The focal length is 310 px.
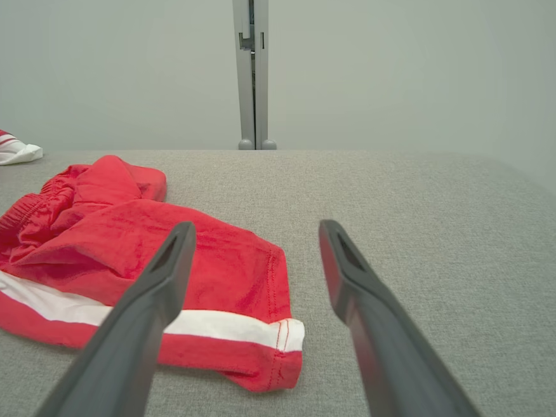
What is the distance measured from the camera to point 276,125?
851 millimetres

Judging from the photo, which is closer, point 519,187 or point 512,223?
point 512,223

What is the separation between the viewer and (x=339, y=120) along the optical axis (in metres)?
0.837

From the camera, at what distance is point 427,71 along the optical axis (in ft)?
2.495

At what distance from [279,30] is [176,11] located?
0.793ft

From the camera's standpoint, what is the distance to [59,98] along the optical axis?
2.613ft

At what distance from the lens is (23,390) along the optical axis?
0.679 ft

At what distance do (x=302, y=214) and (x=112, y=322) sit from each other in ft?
1.008

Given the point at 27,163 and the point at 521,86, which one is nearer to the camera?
the point at 27,163

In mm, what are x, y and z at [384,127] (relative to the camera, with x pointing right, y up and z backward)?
(275, 210, -845)

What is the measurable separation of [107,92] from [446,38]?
2.741 ft

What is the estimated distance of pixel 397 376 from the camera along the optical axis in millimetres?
63

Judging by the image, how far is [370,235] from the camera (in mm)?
341

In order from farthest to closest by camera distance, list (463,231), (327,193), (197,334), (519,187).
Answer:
1. (519,187)
2. (327,193)
3. (463,231)
4. (197,334)

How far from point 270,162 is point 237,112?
0.407 m

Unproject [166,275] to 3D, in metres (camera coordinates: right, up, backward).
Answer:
(-0.030, -0.018, -0.081)

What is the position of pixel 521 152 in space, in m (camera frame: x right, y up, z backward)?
(0.637, 0.149, -0.870)

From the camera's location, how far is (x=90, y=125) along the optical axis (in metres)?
0.846

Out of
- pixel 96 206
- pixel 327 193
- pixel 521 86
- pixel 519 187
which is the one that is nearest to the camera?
pixel 96 206

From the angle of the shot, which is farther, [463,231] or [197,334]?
[463,231]

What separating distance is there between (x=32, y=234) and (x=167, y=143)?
0.668m

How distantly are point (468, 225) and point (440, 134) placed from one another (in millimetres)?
568

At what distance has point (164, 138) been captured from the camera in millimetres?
873
